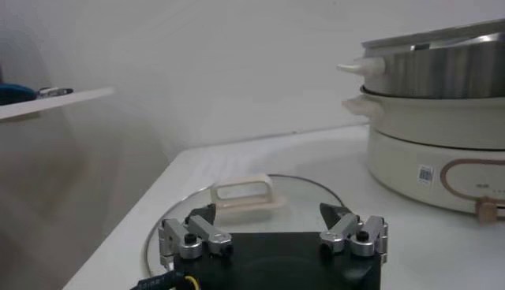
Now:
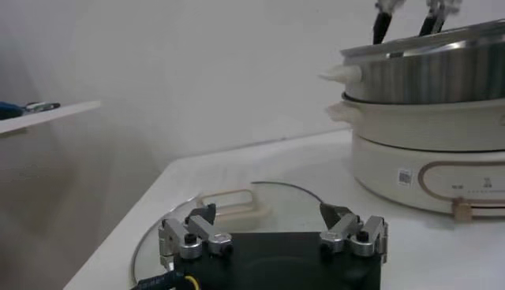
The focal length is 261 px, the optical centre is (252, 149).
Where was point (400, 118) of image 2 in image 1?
[424, 113]
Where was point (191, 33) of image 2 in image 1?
[205, 22]
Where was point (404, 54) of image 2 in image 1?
[430, 47]
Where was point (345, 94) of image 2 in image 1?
[363, 87]
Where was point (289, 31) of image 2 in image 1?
[305, 23]
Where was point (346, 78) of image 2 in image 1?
[368, 70]
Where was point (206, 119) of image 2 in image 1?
[217, 110]
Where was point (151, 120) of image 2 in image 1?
[162, 109]
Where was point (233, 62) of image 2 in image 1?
[247, 53]
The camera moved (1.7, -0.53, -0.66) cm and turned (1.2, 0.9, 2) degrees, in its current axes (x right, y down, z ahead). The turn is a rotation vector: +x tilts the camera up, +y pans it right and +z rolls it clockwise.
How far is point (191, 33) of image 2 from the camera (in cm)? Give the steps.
Same point in image 1: (205, 22)
Lens distortion: small
Corrected for the turn = (205, 22) rotated by (-1.2, -0.9, -2) degrees = (197, 30)
Shift in x = 197 − 191 = 6 px, too small to triangulate
Depth by eye ≈ 68.6 cm
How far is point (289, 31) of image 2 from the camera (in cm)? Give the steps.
Same point in image 1: (305, 23)
Lens distortion: small
Corrected for the turn = (305, 23) rotated by (-1.2, -0.9, -2) degrees = (296, 28)
Shift in x = 296 − 289 = 7 px, too small to triangulate
Depth by eye ≈ 68.4 cm
